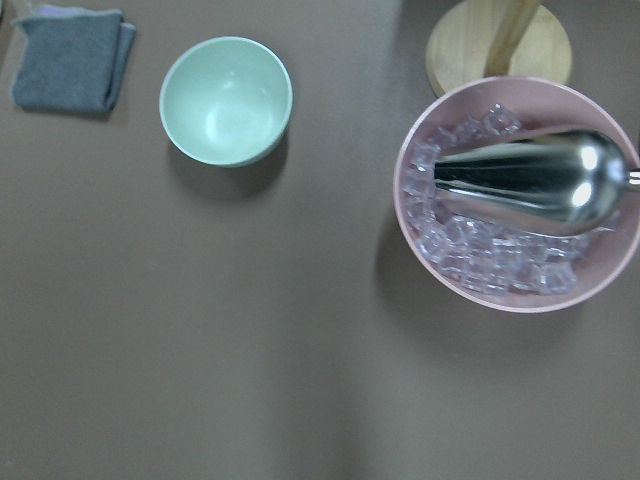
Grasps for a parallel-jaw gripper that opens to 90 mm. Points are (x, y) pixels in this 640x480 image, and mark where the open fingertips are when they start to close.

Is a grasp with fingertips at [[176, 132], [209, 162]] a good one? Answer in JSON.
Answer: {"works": false, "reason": "too_narrow"}

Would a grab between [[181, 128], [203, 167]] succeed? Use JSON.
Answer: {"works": false, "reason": "too_narrow"}

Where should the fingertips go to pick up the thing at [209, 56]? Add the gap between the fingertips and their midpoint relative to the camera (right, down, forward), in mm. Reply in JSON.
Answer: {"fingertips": [[182, 167], [237, 117]], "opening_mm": 79, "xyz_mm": [-117, -102, 489]}

